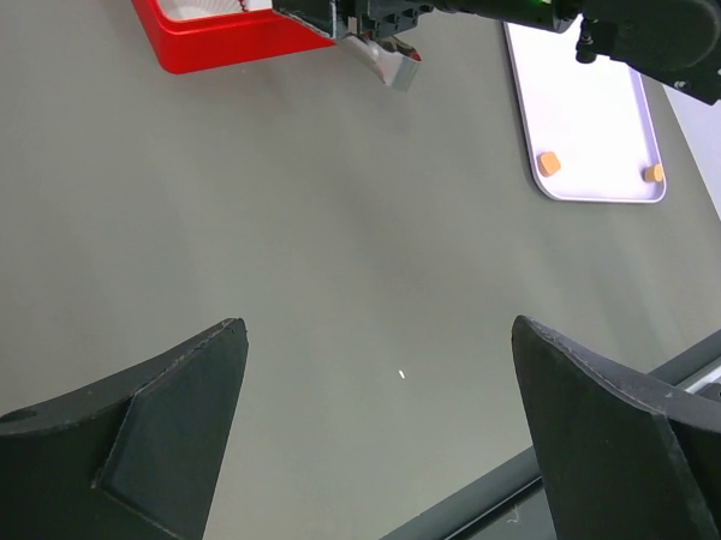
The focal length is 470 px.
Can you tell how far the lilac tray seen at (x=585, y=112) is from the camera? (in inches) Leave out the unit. 23
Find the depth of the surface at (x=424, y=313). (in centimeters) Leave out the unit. 45
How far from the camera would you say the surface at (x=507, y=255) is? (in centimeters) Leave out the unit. 50
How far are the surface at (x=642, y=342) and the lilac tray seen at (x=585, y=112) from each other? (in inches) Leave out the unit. 12
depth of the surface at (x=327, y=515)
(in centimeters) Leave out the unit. 38
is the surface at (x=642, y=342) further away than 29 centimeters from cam yes
